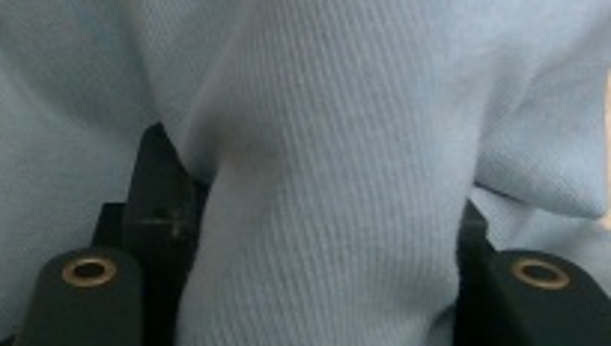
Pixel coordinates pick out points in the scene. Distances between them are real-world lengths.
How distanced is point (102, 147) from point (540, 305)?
7.5cm

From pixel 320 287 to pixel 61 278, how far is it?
2.9 cm

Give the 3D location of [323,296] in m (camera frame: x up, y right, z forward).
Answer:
(-0.013, 0.002, 0.069)

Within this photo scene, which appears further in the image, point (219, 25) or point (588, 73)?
point (588, 73)

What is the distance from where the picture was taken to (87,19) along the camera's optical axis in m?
0.097

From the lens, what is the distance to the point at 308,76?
6.7 centimetres

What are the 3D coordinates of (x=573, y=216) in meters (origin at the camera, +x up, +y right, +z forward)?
(-0.008, 0.049, 0.127)

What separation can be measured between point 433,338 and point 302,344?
0.017 meters

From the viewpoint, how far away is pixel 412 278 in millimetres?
71

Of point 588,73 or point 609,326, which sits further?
point 588,73

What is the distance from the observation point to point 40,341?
0.060 m

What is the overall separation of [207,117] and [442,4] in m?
0.029

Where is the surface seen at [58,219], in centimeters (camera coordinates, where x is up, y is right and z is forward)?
(-0.8, -4.3, 10.9)

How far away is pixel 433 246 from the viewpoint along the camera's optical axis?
71mm

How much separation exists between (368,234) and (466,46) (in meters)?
0.022

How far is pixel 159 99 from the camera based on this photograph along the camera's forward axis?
3.41 inches

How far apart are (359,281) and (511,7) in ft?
0.111

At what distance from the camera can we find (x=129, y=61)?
0.098m

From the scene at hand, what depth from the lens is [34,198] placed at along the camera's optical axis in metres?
0.108

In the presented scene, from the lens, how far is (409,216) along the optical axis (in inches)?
2.71
